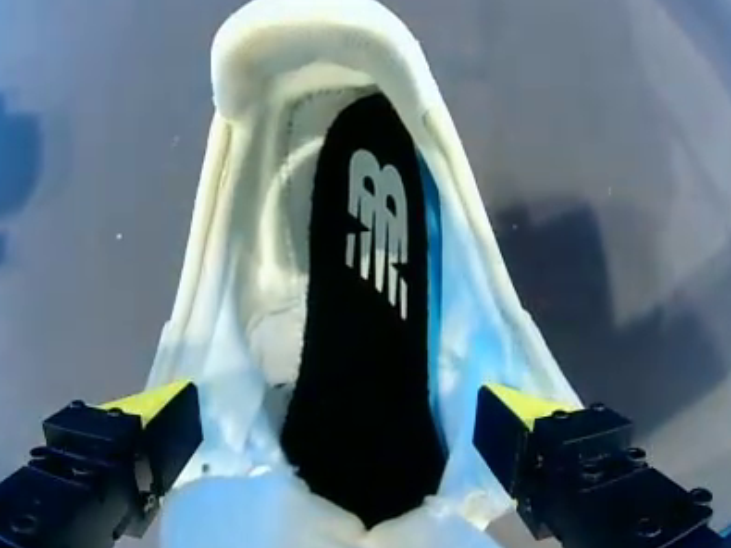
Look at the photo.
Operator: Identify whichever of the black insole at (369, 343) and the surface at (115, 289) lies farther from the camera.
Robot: I'd go with the surface at (115, 289).
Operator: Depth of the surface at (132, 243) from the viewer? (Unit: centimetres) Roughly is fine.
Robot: Somewhere near 18 centimetres.
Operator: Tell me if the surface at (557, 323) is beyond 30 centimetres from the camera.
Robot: no
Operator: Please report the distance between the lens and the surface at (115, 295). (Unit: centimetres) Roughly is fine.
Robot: I'd say 19 centimetres.
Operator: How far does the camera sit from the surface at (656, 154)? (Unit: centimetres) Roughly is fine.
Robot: Somewhere near 18 centimetres.
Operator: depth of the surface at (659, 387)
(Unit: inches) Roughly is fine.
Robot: About 8 inches.
